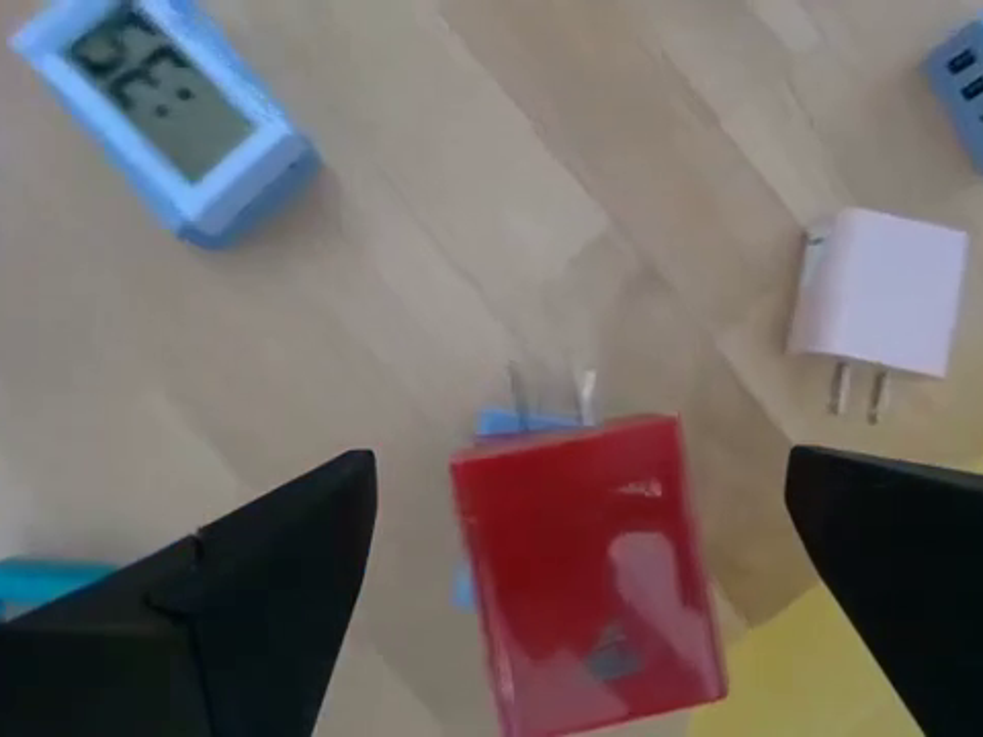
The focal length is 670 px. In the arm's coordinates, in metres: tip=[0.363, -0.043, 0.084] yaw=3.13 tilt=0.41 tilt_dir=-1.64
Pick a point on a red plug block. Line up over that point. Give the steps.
Red plug block: at (590, 564)
Going straight down, the gripper lands at: (582, 467)
Offset right in the picture ≈ 0.002 m
Offset up in the picture ≈ -0.018 m
Picture right, in the arm's axes = (cos(yaw), sin(yaw)) = (cos(3.13), sin(3.13)) = (-1.000, 0.012)
Picture up, in the arm's axes = (-sin(yaw), cos(yaw)) = (-0.012, -1.000)
Move = offset right × picture right + offset up × picture up = 0.002 × (-1.000, 0.012) + (-0.018) × (-0.012, -1.000) = (-0.002, 0.018) m
Goal = tip + move = (0.363, -0.043) + (-0.002, 0.018) = (0.361, -0.025) m
Length of the move = √((-0.002)² + 0.018²) = 0.018 m
Lined up to begin with (within 0.02 m)? 0.018 < 0.02, so yes
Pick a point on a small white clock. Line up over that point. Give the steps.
Small white clock: at (166, 107)
Going straight down, the gripper lands at: (582, 467)
Offset right in the picture ≈ -0.100 m
Offset up in the picture ≈ 0.086 m
Picture right, in the arm's axes = (cos(yaw), sin(yaw)) = (cos(3.13), sin(3.13)) = (-1.000, 0.012)
Picture up, in the arm's axes = (-sin(yaw), cos(yaw)) = (-0.012, -1.000)
Move = offset right × picture right + offset up × picture up = -0.100 × (-1.000, 0.012) + 0.086 × (-0.012, -1.000) = (0.099, -0.087) m
Goal = tip + move = (0.363, -0.043) + (0.099, -0.087) = (0.462, -0.130) m
Length of the move = √(0.099² + (-0.087)²) = 0.132 m
Lined up to begin with (within 0.02 m)? 0.132 ≥ 0.02, so no
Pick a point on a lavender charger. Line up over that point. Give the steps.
Lavender charger: at (885, 293)
Going straight down, the gripper lands at: (582, 467)
Offset right in the picture ≈ 0.093 m
Offset up in the picture ≈ 0.043 m
Picture right, in the arm's axes = (cos(yaw), sin(yaw)) = (cos(3.13), sin(3.13)) = (-1.000, 0.012)
Picture up, in the arm's axes = (-sin(yaw), cos(yaw)) = (-0.012, -1.000)
Move = offset right × picture right + offset up × picture up = 0.093 × (-1.000, 0.012) + 0.043 × (-0.012, -1.000) = (-0.094, -0.042) m
Goal = tip + move = (0.363, -0.043) + (-0.094, -0.042) = (0.269, -0.085) m
Length of the move = √((-0.094)² + (-0.042)²) = 0.103 m
Lined up to begin with (within 0.02 m)? 0.103 ≥ 0.02, so no
